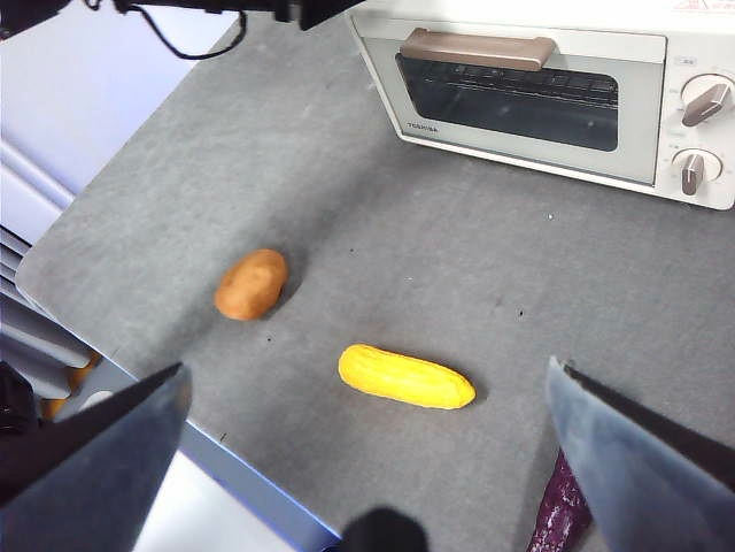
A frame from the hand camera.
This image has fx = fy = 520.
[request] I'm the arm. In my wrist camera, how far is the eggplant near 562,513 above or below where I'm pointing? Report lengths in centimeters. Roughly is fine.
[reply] 23cm down
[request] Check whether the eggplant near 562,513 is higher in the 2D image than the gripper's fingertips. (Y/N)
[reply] N
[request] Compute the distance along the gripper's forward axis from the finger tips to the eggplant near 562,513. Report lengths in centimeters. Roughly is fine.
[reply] About 17cm
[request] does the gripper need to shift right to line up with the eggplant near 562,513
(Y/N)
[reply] Y
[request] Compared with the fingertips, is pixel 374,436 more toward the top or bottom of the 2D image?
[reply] Bottom
